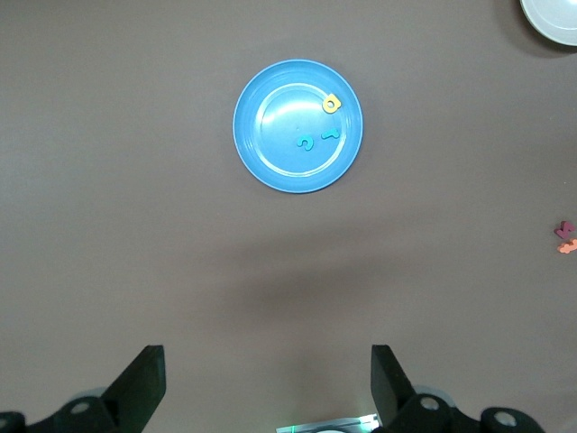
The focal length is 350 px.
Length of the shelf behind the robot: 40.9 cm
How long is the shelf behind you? 40.9 cm
Along the gripper's pointing direction, how far is the fingertip plane from the blue plate at 279,158? Roughly is fine. About 403 mm
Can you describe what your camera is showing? Looking down past two dark gripper fingers, I see a grey-brown surface with a blue plate holding a few small colourful pieces, part of a white dish in the top right corner and two more small pieces at the right edge.
Which way, up or down in the wrist camera picture, should the jaws move so they point straight at the blue plate at 279,158? Up
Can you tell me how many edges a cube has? 12 edges
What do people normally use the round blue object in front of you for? Serving or holding food
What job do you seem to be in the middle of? Sorting small pieces onto plates
